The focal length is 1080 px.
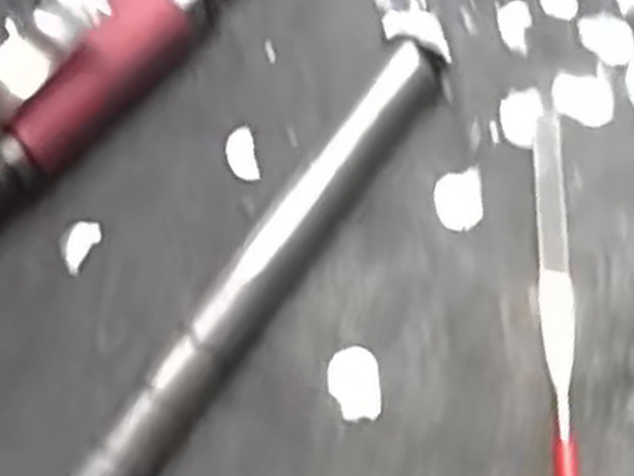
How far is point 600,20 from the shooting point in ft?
1.282

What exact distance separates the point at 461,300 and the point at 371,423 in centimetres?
4.9

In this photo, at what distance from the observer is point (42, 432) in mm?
335

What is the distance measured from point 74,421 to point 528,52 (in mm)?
201

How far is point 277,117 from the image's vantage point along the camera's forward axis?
38.1cm

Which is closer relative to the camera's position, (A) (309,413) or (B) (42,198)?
(A) (309,413)

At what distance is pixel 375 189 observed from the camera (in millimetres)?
365

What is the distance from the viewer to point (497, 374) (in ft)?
1.088

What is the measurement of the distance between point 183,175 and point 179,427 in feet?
0.302

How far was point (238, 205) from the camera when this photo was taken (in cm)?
36.6

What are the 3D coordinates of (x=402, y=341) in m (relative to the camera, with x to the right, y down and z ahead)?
(0.027, 0.033, 0.341)

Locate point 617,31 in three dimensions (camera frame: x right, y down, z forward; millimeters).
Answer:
(110, -76, 389)

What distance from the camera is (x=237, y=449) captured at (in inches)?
12.84

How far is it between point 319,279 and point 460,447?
0.234 ft

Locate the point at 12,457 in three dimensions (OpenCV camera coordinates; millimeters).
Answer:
(-91, 66, 332)

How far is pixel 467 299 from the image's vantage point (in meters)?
0.345

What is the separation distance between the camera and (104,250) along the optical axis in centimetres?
36.2

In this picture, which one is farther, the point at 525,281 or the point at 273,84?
the point at 273,84

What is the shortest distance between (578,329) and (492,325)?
0.028 meters

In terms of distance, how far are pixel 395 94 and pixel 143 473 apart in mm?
146

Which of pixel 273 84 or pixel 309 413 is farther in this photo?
pixel 273 84
